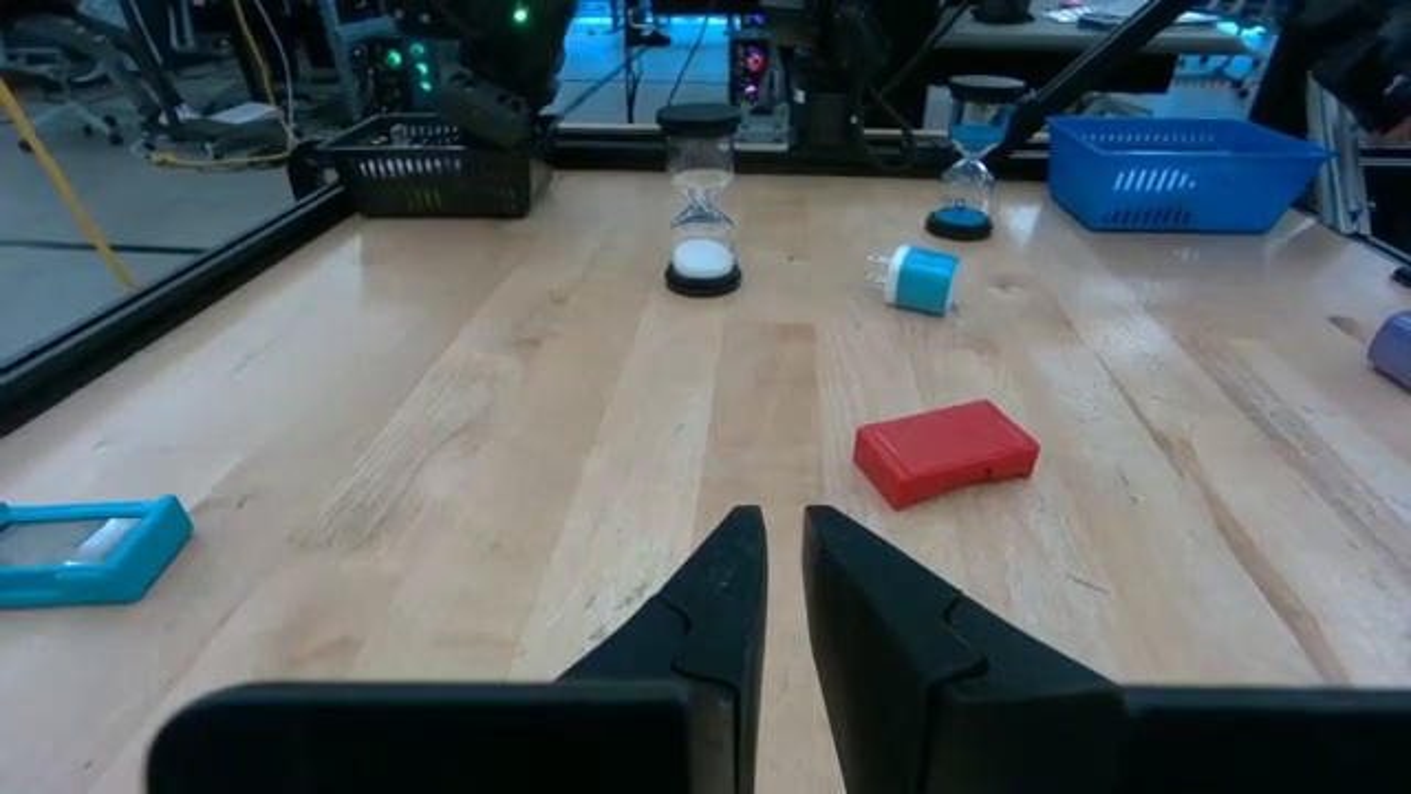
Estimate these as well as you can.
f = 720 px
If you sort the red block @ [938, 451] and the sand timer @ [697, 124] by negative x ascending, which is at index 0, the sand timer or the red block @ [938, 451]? The red block.
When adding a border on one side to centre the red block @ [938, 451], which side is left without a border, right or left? Left.
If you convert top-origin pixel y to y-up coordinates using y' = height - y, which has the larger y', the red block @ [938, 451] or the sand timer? The sand timer.
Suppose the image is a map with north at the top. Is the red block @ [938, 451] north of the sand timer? No.
